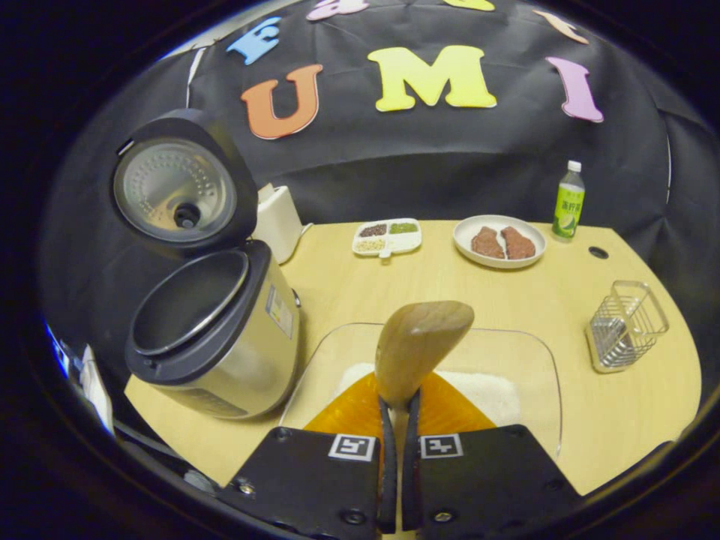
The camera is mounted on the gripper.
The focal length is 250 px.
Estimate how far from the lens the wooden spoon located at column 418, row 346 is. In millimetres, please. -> 78 mm.
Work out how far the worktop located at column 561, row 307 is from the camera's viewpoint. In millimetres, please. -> 277 mm.
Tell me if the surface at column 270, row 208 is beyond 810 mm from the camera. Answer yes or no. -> No.
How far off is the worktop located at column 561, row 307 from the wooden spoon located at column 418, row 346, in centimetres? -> 35.7 cm.
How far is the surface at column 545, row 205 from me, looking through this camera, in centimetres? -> 56.5 cm.
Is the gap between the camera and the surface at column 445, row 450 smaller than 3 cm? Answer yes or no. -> No.
